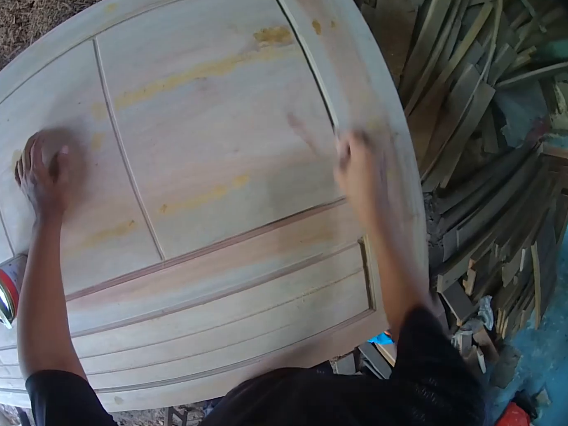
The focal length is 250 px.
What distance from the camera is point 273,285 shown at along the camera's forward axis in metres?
0.439

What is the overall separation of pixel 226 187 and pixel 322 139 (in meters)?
0.180

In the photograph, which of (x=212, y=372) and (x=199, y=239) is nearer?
(x=199, y=239)

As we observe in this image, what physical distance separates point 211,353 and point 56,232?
0.362m

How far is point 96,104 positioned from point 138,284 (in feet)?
1.053

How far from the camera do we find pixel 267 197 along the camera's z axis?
16.01 inches

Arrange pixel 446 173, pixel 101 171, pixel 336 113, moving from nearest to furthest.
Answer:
1. pixel 101 171
2. pixel 336 113
3. pixel 446 173

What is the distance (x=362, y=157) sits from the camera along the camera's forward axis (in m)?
0.359

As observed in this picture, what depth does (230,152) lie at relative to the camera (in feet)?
1.247

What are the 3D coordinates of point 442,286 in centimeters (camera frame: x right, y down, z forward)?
(112.1, 47.6, 144.6)

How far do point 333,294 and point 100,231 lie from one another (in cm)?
44.0

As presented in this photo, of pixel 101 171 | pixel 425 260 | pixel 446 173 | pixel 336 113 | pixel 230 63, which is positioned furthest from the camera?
pixel 446 173

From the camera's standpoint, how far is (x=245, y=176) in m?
0.393

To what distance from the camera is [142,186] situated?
35.1 cm

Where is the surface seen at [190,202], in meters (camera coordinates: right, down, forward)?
(-0.146, -0.018, 0.377)

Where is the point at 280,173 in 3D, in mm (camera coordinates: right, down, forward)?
(-5, -64, 405)

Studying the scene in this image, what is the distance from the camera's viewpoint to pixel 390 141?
449 millimetres

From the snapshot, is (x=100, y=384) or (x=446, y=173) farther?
(x=446, y=173)

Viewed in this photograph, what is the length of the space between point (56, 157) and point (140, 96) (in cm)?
17.6

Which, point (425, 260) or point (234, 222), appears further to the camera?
point (425, 260)

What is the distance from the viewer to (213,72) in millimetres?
354

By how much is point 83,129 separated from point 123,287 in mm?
284

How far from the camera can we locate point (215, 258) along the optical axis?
0.399m
